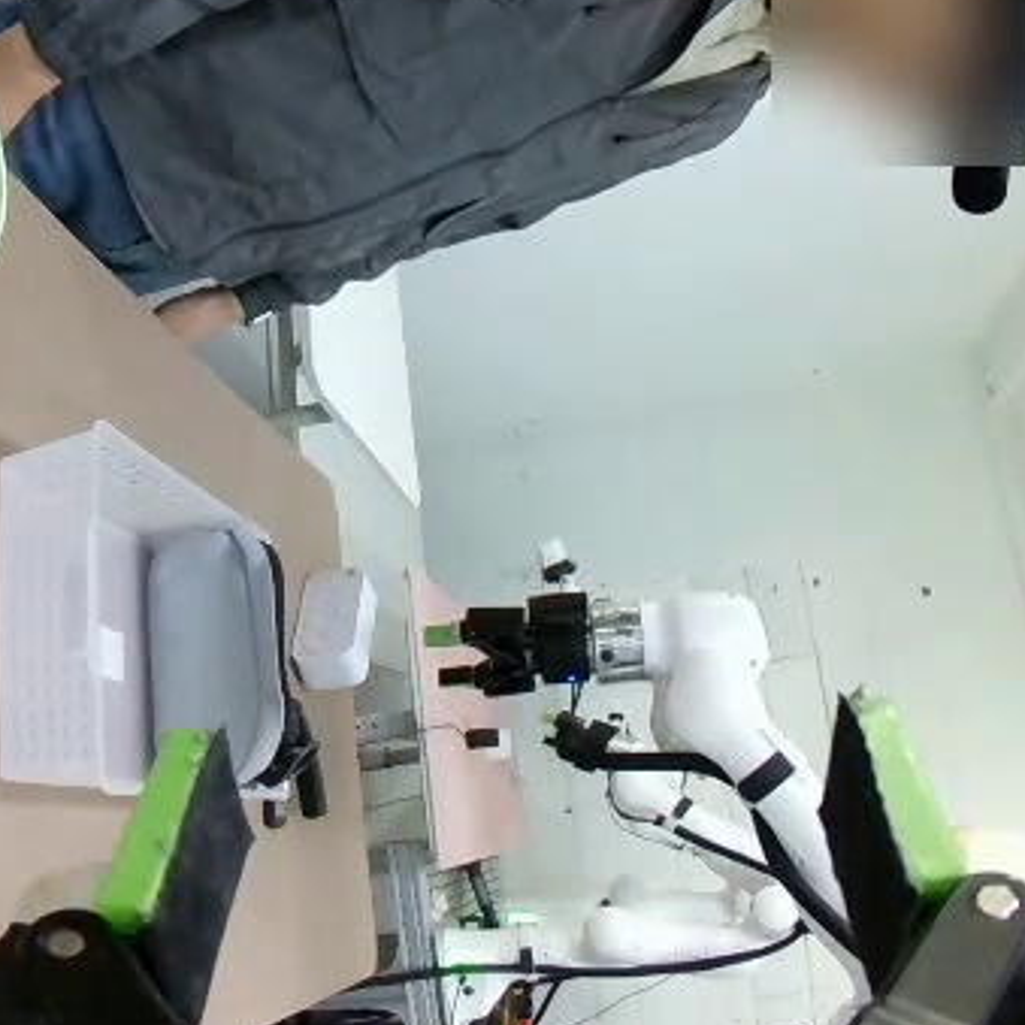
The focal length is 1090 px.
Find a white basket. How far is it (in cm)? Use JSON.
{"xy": [83, 497], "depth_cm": 59.3}
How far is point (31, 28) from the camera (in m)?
0.645
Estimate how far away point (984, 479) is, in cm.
373.1
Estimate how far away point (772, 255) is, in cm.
337.5
